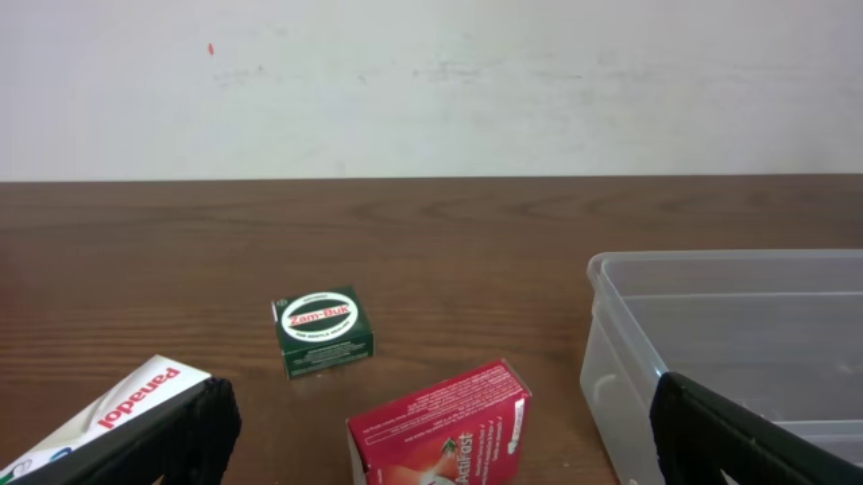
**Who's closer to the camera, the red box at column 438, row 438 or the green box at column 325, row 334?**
the red box

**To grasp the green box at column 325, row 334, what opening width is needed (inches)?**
2.4 inches

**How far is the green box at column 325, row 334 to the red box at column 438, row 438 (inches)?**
5.6 inches

